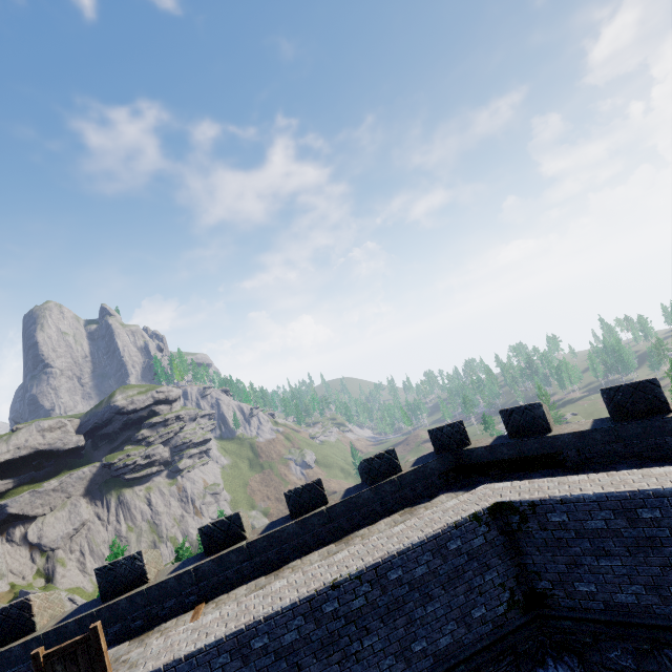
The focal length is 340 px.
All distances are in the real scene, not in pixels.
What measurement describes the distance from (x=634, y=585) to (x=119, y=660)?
482 inches

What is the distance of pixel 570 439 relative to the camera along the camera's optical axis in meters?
10.5

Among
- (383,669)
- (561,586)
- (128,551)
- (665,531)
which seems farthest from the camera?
(128,551)

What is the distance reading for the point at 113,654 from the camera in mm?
8984

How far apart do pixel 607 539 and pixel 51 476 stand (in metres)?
98.5

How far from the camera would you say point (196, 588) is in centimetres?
1009

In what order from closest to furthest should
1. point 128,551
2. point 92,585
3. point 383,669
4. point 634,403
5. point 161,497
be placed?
1. point 383,669
2. point 634,403
3. point 92,585
4. point 128,551
5. point 161,497

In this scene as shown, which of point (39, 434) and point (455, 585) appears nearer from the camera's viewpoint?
point (455, 585)

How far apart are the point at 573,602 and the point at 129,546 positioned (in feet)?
287

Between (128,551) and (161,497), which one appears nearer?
(128,551)

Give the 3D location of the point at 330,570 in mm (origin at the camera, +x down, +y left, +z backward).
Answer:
(5255, 129, -7523)

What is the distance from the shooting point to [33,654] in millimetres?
6367

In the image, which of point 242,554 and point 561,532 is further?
point 242,554

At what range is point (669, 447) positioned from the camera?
9.30 metres

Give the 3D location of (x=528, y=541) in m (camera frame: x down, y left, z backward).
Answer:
(4.73, -4.44, -7.74)

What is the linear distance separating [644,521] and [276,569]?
31.4 ft

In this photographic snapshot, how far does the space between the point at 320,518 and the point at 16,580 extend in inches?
3240

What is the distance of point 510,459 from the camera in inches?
452

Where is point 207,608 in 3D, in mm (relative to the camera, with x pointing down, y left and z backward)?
(7831, 3697, -9656)

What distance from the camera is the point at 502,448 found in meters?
11.6

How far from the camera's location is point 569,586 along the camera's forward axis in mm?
7379

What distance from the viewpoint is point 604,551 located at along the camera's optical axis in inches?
275

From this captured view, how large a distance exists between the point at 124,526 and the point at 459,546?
88611 millimetres
